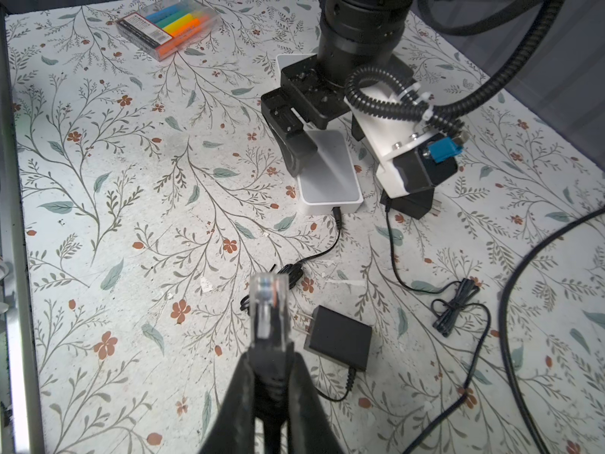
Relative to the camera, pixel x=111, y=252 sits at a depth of 9.1 inches.
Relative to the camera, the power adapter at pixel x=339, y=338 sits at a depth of 8.7 inches.
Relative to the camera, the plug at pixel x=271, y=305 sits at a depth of 3.1 inches.
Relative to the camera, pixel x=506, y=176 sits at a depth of 14.9 inches.
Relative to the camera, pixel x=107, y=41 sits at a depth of 14.1 inches.
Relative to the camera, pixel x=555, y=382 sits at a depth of 10.6 inches.
